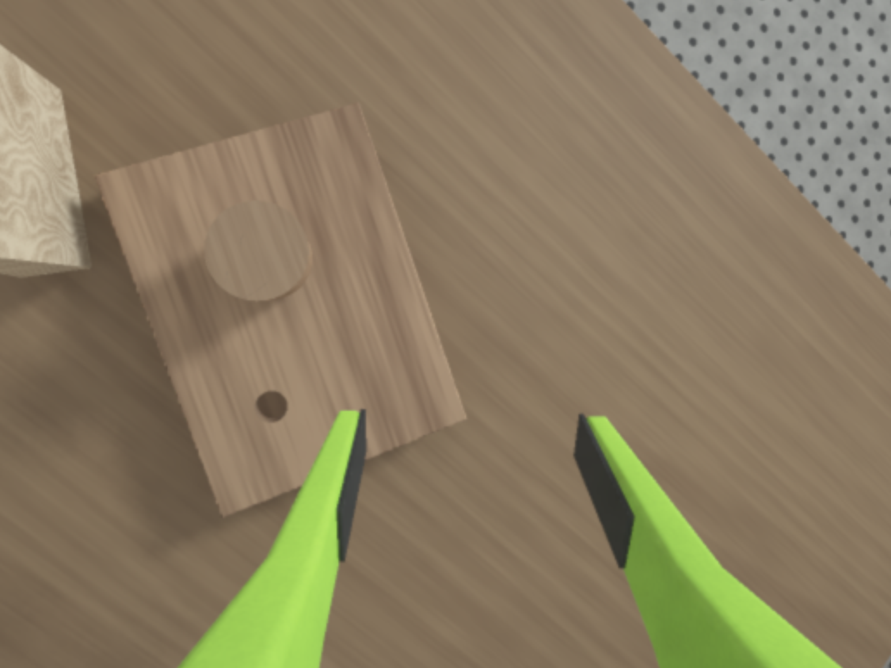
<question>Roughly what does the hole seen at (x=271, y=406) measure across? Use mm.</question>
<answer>10</answer>
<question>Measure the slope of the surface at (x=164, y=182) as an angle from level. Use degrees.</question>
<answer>0</answer>
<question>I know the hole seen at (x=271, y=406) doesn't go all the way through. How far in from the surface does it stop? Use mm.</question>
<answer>6</answer>
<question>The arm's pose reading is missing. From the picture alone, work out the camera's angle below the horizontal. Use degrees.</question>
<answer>77</answer>
